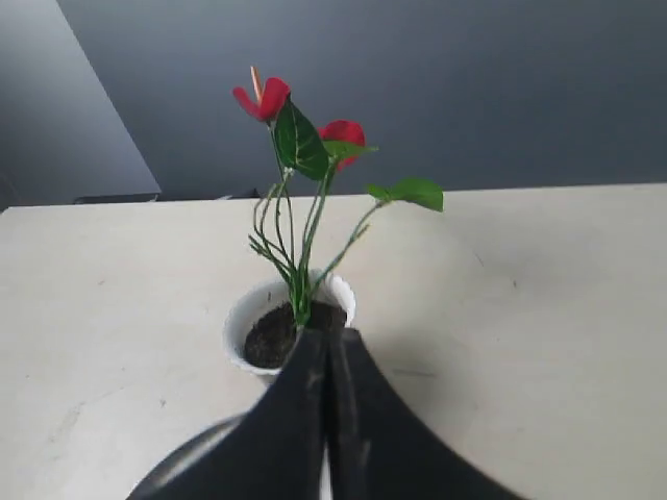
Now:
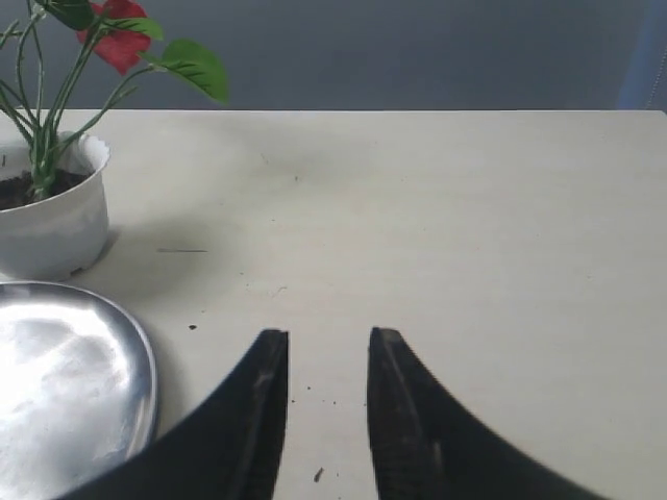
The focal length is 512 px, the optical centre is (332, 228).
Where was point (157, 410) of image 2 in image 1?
out of view
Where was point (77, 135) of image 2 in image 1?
[324, 276]
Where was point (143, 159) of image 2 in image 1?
[363, 257]
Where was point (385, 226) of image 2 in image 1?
[622, 354]
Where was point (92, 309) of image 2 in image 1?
hidden
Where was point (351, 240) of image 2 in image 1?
[586, 371]
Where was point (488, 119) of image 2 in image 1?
out of view
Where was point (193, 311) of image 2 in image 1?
hidden
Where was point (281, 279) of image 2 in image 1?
[517, 419]
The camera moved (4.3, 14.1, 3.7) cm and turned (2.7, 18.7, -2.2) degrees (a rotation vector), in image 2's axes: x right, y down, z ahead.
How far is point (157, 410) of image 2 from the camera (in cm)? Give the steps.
Match in image 1: out of view, so can't triangulate
Depth ≈ 30.8 cm
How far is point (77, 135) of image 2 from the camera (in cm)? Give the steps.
Match in image 1: (324, 276)
Lens distortion: small
Without the rotation = (324, 276) rotated by (-2.7, -18.7, 2.2) degrees = (147, 301)
Disparity in y = 301 - 135 = 166 px
Pixels from centre = 301 - 228 = 73 px
Depth = (focal length × move down - pixels from centre × move ahead) / disparity = (512 × 14.1 - 73 × 3.7) / 166 = (7219.2 - 270.1) / 166 = 6949.1 / 166 = 41.9 cm
